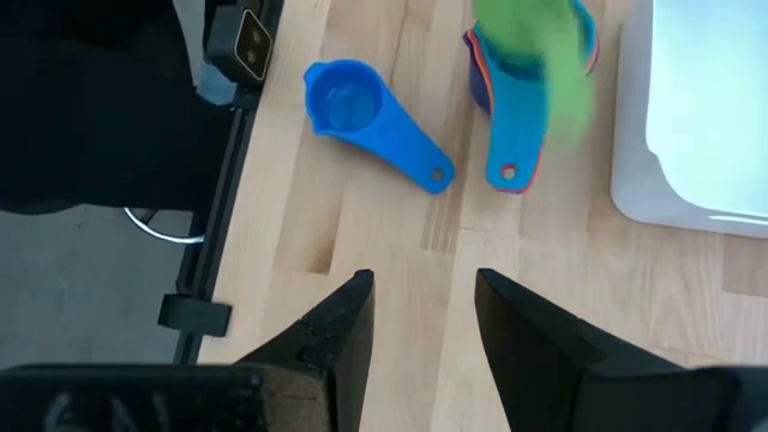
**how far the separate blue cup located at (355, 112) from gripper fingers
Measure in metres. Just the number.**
0.238

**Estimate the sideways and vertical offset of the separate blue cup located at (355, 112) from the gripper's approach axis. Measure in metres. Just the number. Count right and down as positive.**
-0.036, -0.026

